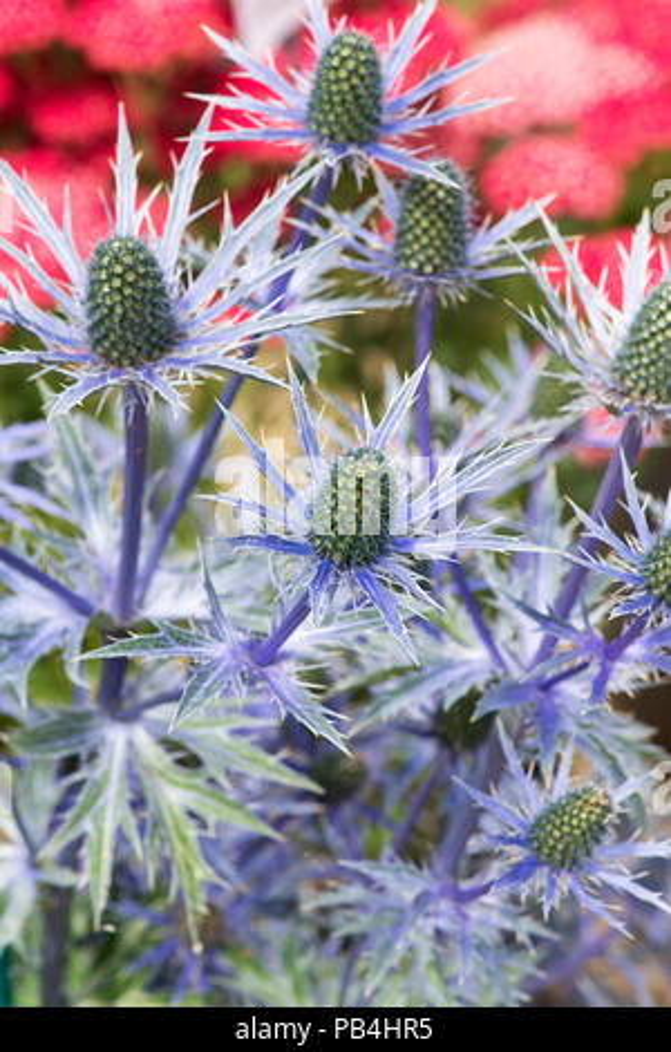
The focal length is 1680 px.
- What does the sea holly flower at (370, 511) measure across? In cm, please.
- approx. 6.5 cm
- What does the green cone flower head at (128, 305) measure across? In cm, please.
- approx. 1.9 cm
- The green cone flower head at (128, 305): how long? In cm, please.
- approx. 3.0 cm
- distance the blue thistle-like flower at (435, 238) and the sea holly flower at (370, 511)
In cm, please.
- approx. 10.0 cm
